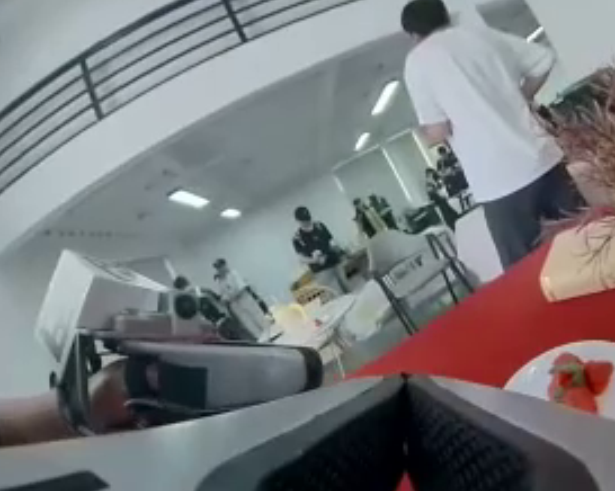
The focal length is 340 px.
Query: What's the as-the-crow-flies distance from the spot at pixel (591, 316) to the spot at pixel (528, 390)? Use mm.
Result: About 139 mm.
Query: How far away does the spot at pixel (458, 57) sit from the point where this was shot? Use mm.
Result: About 942 mm.
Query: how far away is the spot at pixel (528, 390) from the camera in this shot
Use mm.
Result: About 295 mm.
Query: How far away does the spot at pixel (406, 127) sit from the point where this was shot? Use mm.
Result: About 5039 mm.
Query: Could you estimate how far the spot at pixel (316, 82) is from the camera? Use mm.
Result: About 3302 mm.
